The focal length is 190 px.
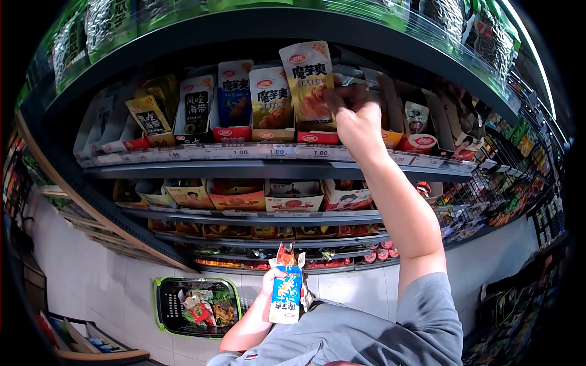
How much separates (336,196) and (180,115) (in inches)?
16.02

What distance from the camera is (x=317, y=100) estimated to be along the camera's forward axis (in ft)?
0.887

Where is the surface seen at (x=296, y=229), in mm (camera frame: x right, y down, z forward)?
(27, 178, 757)

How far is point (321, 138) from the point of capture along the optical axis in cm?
30.7

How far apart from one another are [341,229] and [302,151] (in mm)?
512

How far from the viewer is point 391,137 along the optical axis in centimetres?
32.8

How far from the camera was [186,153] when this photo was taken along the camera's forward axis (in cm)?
31.1

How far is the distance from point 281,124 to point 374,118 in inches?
6.53

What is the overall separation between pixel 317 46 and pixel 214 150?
9.42 inches

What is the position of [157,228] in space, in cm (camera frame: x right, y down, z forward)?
(-62.1, 19.7, 71.1)

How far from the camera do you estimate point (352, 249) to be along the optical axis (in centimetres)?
101.8

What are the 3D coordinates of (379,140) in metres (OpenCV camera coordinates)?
(0.124, -0.063, 0.233)

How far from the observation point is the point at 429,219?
23.4 cm

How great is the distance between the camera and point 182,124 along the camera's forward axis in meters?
0.301

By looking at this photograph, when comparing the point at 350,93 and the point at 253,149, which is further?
the point at 253,149

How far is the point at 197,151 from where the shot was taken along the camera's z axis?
0.310 m

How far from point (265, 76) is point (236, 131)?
11.0 centimetres

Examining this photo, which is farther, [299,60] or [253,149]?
[253,149]

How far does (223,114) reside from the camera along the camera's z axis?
0.334 metres

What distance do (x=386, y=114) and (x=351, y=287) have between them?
1.291 meters
